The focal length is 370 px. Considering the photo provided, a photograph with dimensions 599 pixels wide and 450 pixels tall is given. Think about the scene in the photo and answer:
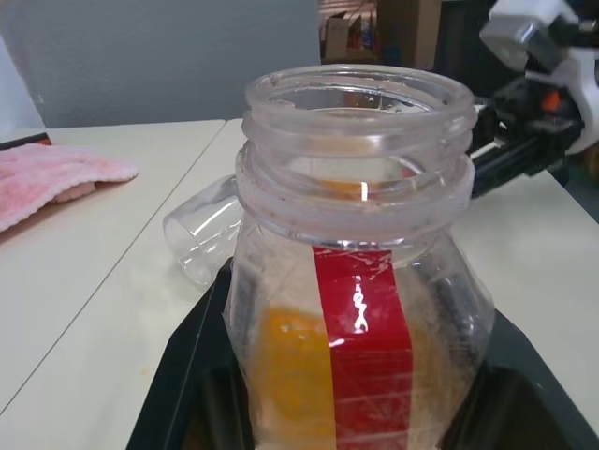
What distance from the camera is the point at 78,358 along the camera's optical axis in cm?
22.1

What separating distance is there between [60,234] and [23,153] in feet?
0.602

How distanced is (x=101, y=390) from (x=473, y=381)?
207 mm

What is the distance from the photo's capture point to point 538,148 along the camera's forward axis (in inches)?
8.84

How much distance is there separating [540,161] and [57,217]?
420 mm

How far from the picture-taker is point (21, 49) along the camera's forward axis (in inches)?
25.39

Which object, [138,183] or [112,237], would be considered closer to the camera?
[112,237]

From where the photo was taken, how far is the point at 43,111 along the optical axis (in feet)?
2.322

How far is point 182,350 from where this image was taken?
0.063 meters

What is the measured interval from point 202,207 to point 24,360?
0.467 feet

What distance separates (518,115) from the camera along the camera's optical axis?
0.230 meters

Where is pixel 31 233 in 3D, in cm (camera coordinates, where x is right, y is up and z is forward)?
(-25.5, -0.7, 34.6)

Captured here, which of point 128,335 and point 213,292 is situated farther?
point 128,335

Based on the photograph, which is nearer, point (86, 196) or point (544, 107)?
point (544, 107)

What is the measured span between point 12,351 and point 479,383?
0.275 meters

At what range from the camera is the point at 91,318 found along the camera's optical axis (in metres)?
0.249

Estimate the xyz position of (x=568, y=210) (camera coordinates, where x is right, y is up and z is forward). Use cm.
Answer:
(22.6, 1.4, 30.7)

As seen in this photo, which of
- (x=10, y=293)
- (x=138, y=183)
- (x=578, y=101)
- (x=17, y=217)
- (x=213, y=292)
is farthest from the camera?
(x=138, y=183)

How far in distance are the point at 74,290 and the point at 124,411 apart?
124 millimetres

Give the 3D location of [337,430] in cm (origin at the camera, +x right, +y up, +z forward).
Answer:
(0.6, -3.5, 6.2)

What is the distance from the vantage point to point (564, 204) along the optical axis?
0.315 m

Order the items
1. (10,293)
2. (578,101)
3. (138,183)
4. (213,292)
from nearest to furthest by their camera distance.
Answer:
1. (213,292)
2. (578,101)
3. (10,293)
4. (138,183)

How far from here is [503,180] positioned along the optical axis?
230 millimetres
